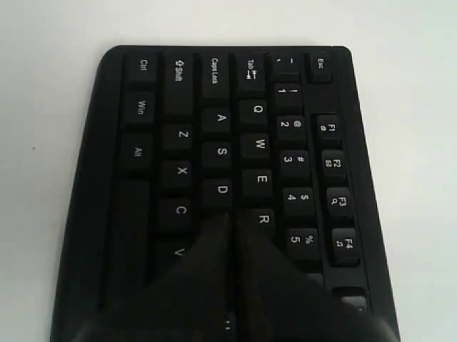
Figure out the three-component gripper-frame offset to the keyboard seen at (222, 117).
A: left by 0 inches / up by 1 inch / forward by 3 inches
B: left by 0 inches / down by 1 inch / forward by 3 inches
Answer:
A
